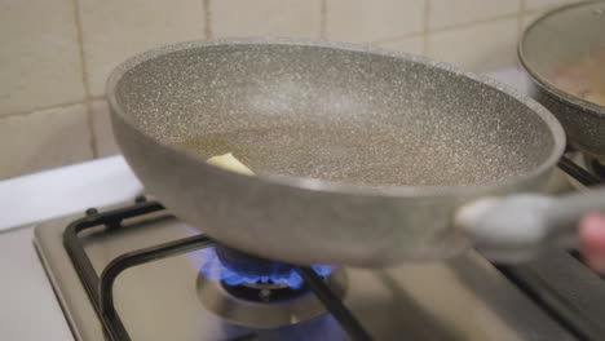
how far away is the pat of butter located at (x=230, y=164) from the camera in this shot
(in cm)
78.3 cm
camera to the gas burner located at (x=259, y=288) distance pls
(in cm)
83.3 cm
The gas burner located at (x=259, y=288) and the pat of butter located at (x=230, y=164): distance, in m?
0.098 m
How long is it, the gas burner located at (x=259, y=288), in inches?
3.8 in
